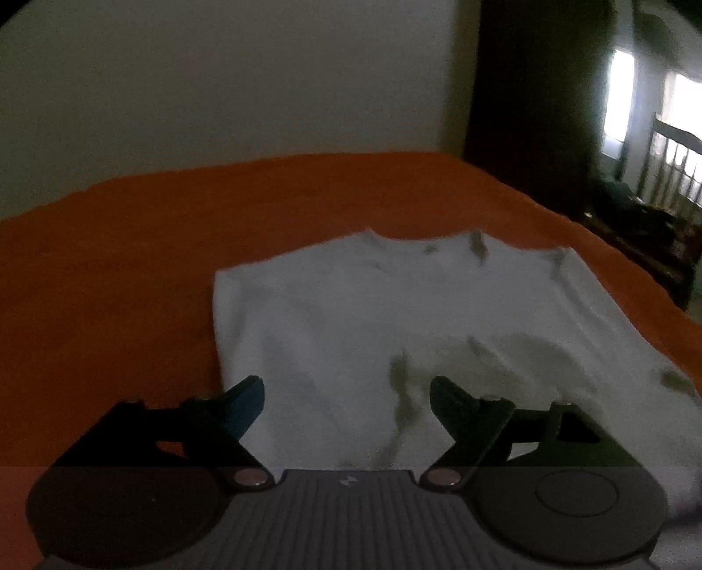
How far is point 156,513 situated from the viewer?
4.2 cm

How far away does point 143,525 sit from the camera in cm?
3.8

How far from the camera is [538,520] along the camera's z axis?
41 mm

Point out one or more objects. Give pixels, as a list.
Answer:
- orange bed cover (109, 280)
- white shirt (394, 316)

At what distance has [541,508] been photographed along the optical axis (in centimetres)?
4.3

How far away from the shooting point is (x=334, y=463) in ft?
0.579

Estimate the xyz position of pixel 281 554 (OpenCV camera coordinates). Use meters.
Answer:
(-0.012, 0.042, 0.039)

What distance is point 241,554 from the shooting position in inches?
1.48

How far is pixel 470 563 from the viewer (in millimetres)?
36

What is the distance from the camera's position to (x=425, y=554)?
0.040 m
